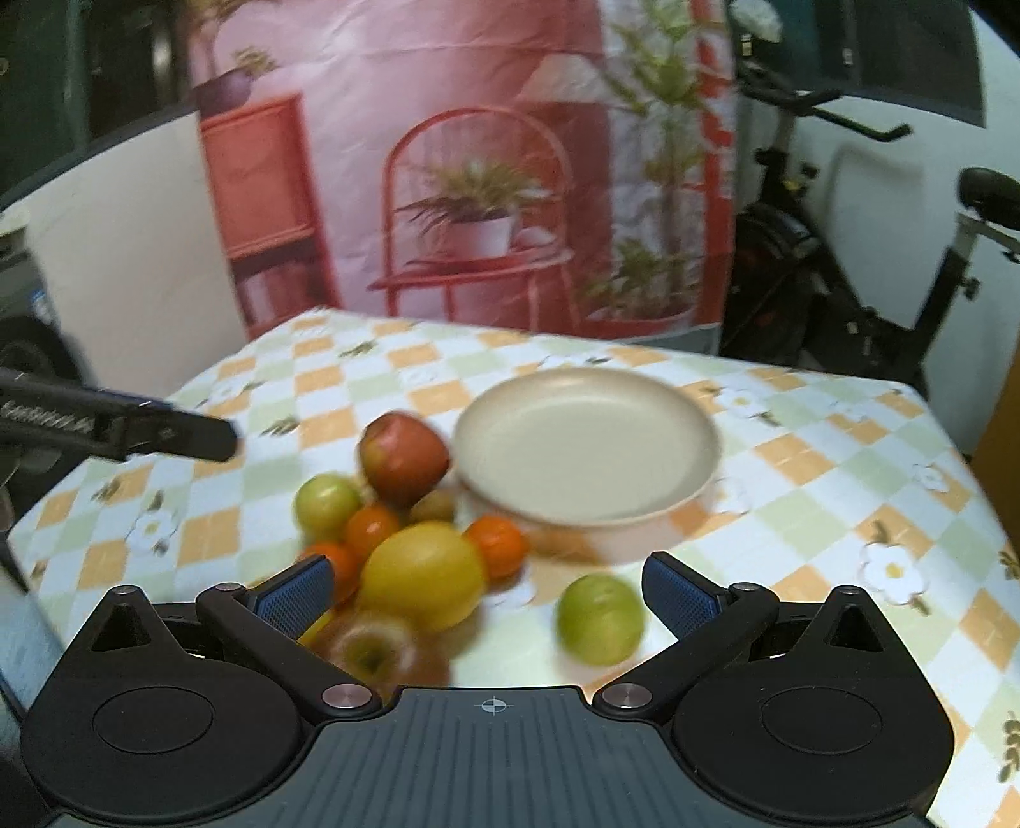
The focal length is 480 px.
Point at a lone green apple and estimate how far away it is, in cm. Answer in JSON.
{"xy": [600, 617], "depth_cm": 19.7}
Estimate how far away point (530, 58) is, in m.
0.735
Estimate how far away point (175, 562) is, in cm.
29.0
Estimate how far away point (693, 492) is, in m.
0.276
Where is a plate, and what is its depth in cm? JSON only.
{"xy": [585, 439], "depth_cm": 36.4}
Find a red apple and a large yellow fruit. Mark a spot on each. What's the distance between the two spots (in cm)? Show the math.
Red apple: pixel (402, 457), depth ≈ 29.3 cm
Large yellow fruit: pixel (422, 573), depth ≈ 21.7 cm
Offset in the image plane ≈ 5.7 cm
Depth offset = 29.3 - 21.7 = 7.6 cm
Straight-line distance = √(offset in the image plane² + depth offset²) = √(5.7² + 7.6²) = 9.5 cm
